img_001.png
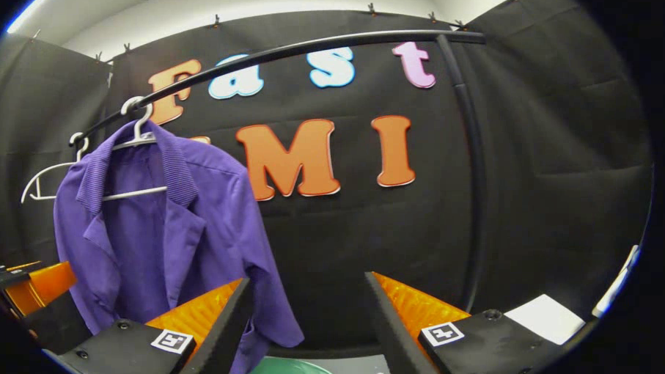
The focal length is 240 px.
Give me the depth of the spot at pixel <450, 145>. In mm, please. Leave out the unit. 966
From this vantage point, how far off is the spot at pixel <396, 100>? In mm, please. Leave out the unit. 922
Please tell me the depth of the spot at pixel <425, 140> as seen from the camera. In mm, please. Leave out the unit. 946
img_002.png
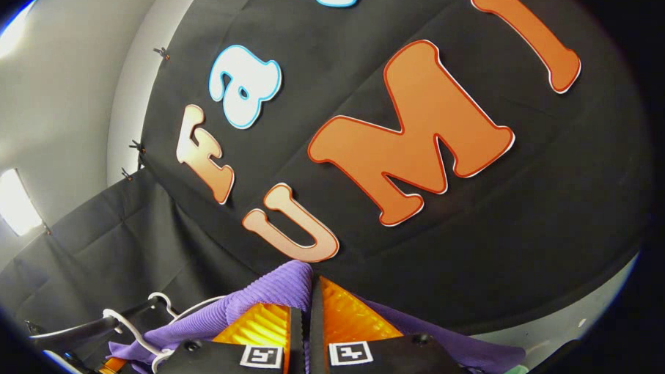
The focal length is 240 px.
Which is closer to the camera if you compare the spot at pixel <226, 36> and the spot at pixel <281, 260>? spot at pixel <226, 36>
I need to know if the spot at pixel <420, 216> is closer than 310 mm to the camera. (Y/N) N.
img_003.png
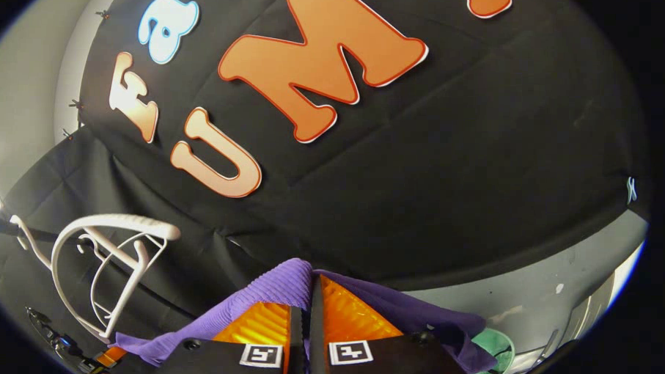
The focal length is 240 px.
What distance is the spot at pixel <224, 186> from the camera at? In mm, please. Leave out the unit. 684
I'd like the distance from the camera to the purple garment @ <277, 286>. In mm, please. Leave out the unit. 118
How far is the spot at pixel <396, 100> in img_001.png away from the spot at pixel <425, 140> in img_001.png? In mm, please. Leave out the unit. 232
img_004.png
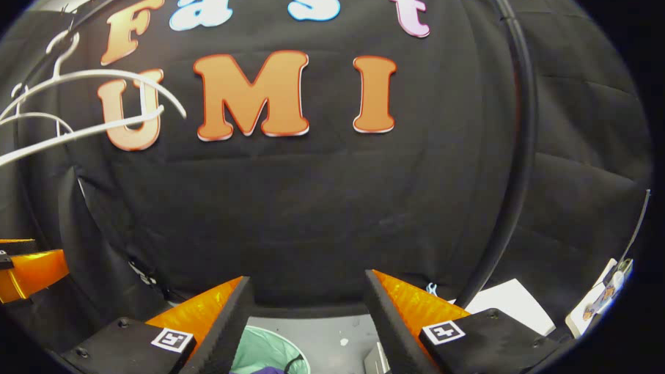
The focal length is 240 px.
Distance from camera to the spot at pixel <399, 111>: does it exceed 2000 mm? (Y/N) N.
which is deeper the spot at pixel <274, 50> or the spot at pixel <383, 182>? spot at pixel <383, 182>
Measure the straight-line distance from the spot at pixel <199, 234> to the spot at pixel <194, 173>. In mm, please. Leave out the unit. 287
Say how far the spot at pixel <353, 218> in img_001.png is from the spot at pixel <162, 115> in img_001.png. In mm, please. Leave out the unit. 951
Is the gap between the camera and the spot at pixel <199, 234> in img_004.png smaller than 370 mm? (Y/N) N.
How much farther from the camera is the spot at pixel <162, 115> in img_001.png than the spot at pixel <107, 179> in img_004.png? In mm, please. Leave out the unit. 159
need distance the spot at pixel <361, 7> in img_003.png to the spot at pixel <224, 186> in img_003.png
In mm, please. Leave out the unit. 670
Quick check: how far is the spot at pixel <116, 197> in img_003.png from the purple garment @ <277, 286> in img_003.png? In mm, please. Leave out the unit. 1143
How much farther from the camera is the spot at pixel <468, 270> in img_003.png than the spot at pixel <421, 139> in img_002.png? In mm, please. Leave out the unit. 500
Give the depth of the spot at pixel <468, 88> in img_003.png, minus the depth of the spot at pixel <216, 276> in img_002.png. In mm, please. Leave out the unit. -562
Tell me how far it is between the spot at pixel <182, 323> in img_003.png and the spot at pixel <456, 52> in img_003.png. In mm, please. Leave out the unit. 1455
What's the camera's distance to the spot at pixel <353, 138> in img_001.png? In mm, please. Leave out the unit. 902
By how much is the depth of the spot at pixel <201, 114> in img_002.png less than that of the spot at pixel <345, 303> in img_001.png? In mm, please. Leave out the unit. 313
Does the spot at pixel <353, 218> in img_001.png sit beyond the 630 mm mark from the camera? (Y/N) Y.
